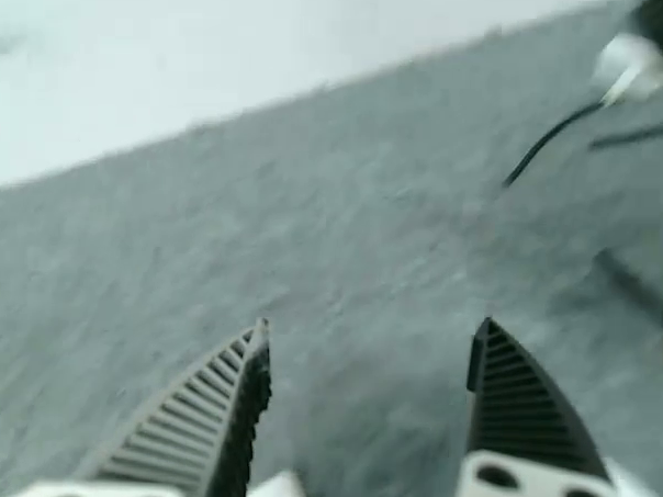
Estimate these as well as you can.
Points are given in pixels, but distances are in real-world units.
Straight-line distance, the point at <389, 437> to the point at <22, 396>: 181mm.
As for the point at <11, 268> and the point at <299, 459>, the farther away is the point at <11, 268>.
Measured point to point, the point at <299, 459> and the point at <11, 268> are 221mm apart.
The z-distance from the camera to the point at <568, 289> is 263mm.
